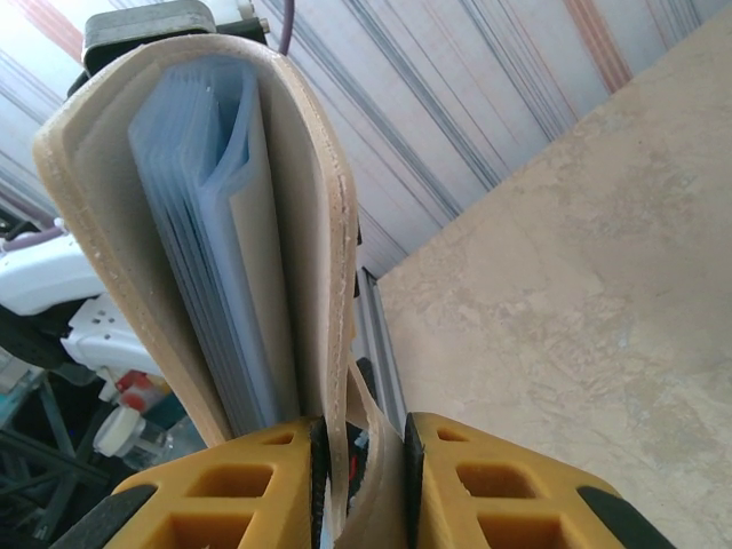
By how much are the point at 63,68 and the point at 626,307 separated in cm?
71.4

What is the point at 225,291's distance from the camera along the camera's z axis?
6.6cm

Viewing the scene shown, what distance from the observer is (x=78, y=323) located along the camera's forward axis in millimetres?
434

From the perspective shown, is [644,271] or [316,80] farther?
[316,80]

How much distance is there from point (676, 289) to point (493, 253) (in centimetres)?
21.8

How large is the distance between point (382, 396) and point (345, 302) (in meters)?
0.448

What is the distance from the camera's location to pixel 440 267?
2.023ft

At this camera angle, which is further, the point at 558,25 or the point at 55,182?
the point at 558,25

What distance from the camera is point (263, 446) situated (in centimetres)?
7.5

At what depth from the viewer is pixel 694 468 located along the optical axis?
28.1cm

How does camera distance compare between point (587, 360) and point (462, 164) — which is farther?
point (462, 164)

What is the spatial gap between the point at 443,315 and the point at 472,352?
82 mm

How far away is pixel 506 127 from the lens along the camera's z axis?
2.194 feet

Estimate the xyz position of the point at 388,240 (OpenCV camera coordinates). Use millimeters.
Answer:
(42, -52, 751)

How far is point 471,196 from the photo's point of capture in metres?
0.721

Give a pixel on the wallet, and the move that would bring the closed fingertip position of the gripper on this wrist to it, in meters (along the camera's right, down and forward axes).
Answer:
(97, 252), offset (-0.034, -0.036, -0.038)

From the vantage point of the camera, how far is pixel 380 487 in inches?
3.31

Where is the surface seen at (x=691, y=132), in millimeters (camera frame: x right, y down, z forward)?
(339, -144, 461)
